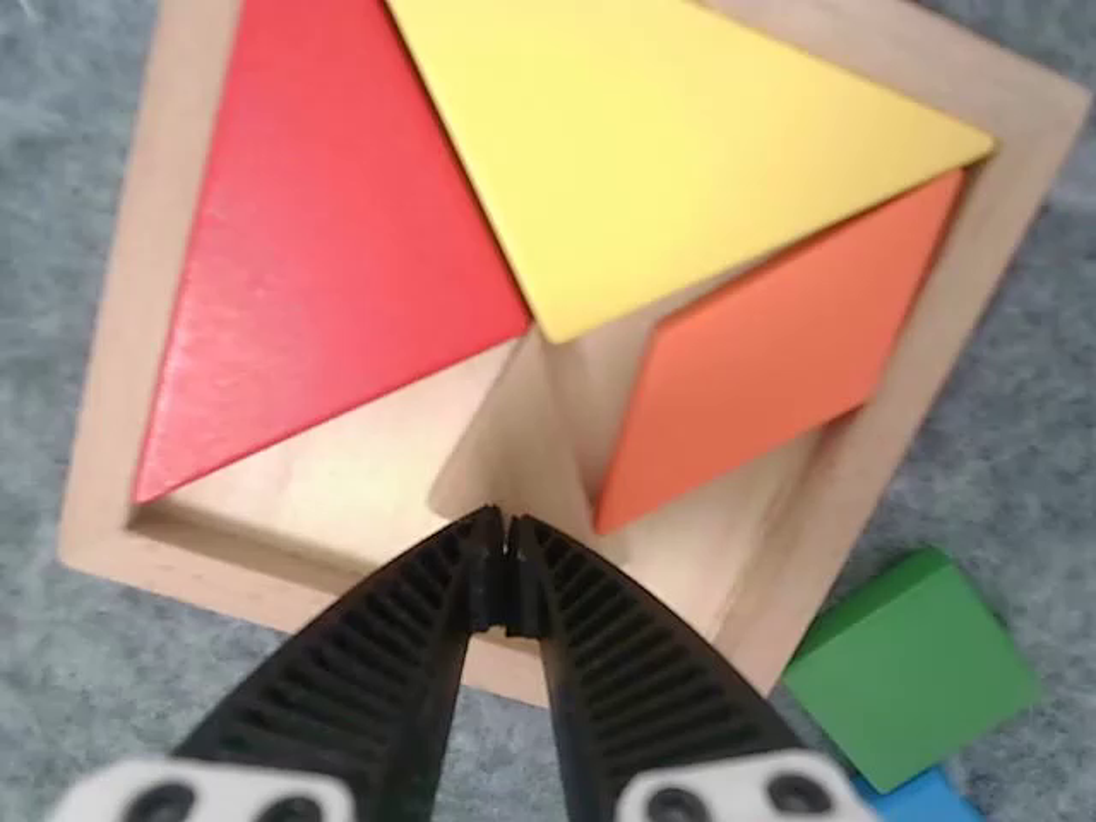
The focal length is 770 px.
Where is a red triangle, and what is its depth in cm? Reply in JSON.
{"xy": [327, 257], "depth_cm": 11.1}
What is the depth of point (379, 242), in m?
0.11
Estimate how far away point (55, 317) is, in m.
0.12
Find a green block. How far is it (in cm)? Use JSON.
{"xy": [908, 670], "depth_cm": 13.7}
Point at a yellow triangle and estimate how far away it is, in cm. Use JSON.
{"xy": [668, 139], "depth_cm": 10.8}
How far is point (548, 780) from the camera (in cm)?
15.3
